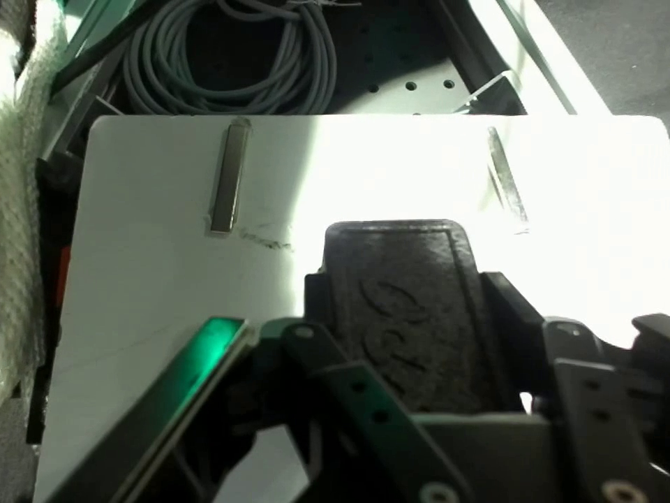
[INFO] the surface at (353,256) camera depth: 7 inches.
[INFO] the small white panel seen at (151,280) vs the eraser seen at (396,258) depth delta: 3 inches.
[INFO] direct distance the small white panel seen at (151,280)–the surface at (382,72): 8 inches.
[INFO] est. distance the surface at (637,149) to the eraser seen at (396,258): 7 inches.
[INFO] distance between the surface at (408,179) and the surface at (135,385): 6 inches.
